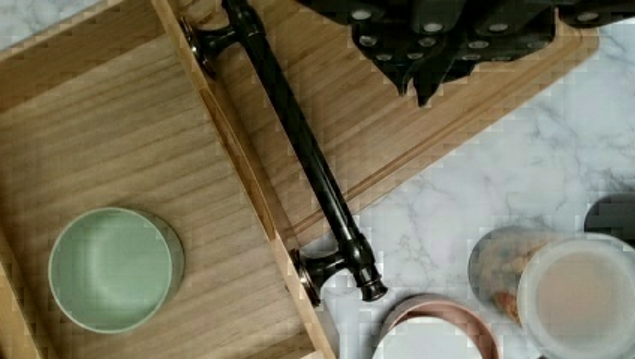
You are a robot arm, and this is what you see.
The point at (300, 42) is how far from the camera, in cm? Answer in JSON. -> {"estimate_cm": 48.7}
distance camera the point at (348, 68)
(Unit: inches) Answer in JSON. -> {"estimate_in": 19.1}
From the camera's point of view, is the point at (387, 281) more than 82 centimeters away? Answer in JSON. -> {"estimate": false}
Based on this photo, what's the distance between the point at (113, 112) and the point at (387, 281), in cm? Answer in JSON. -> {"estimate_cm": 33.2}
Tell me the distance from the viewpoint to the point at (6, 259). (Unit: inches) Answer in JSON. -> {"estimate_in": 16.5}
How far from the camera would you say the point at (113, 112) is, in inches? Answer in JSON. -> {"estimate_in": 18.5}
